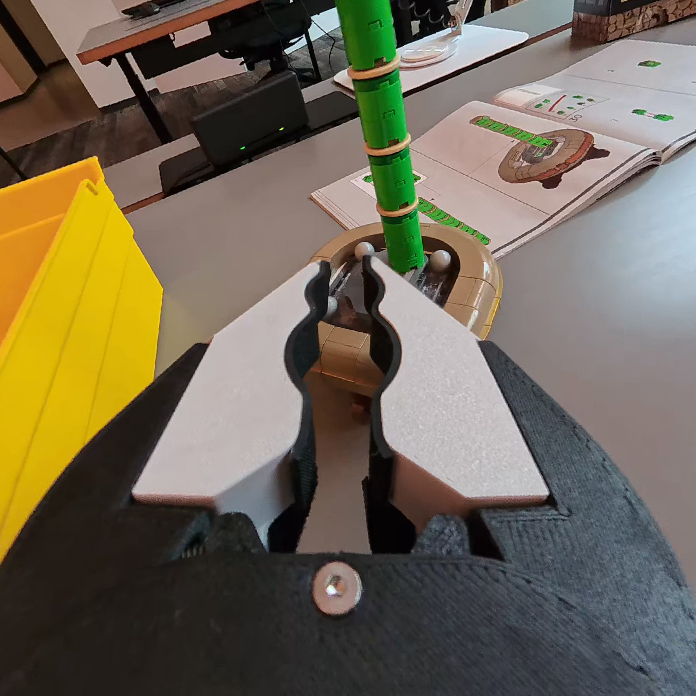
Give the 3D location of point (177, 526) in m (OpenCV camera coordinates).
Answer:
(-0.025, 0.025, 0.064)

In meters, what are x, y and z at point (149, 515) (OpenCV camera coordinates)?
(-0.030, 0.024, 0.066)

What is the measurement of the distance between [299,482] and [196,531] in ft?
0.062

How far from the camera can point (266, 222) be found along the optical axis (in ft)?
1.139

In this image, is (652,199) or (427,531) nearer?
(427,531)

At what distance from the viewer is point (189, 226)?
373mm

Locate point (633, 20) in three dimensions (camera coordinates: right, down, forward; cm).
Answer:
(30.4, -35.1, 40.2)

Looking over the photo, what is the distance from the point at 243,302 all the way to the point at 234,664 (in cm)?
25.3

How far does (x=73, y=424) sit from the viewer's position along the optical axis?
16.6 centimetres

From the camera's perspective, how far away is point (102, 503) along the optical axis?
6.7 cm

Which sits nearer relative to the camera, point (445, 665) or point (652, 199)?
point (445, 665)

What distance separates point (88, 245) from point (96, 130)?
4248 millimetres

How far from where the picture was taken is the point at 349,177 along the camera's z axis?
359mm

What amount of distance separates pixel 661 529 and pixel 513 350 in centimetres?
8.8

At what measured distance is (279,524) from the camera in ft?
0.593

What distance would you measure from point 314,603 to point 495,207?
0.285 m

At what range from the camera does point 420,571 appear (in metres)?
0.055

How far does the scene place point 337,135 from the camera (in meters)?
0.427

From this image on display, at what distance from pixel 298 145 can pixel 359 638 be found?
0.467 meters

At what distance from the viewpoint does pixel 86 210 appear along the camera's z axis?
0.216 meters
